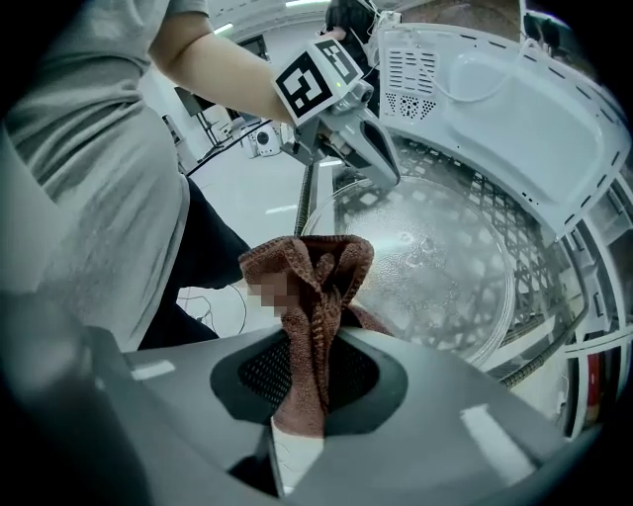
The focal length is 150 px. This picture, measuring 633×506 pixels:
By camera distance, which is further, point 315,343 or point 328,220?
point 328,220

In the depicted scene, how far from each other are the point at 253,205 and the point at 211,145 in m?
3.041

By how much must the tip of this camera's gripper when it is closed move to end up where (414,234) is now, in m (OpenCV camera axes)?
(0.136, -0.075, 0.066)

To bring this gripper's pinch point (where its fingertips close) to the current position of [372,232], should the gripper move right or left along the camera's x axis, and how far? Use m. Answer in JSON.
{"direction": "right", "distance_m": 0.079}

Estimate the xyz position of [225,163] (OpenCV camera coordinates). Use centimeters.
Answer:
(-148.6, -144.3, 201.1)

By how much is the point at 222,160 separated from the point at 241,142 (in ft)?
2.143

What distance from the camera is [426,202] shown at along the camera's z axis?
19.4 cm

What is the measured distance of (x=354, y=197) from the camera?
0.216m

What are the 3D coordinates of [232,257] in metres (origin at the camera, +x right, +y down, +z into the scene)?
(-0.238, 0.017, 0.396)

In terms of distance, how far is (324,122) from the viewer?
122 mm

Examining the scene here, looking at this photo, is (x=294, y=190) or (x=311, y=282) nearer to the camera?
(x=311, y=282)

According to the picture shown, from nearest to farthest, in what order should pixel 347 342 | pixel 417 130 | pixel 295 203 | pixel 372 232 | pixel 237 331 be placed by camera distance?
pixel 347 342, pixel 372 232, pixel 417 130, pixel 237 331, pixel 295 203

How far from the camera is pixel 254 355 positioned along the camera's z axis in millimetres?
65

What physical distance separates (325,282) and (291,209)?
1.221 meters

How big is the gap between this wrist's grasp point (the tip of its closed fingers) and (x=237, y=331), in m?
0.872

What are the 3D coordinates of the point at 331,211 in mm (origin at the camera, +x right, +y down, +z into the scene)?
(22, -55, 203)

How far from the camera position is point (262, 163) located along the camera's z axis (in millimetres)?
1748

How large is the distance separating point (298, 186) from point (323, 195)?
1.282m

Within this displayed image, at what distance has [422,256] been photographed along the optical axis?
0.157 meters

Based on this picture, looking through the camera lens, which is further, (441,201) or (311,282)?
(441,201)

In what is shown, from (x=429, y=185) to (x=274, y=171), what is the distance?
5.718 ft

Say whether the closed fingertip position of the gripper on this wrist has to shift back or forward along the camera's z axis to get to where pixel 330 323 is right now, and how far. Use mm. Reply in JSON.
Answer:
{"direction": "back", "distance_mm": 22}

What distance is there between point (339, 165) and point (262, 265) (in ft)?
0.848

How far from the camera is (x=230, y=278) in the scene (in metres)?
0.423

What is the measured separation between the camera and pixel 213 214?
32.0 cm

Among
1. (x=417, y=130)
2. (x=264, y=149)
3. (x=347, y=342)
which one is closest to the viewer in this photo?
(x=347, y=342)

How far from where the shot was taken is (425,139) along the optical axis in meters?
0.227
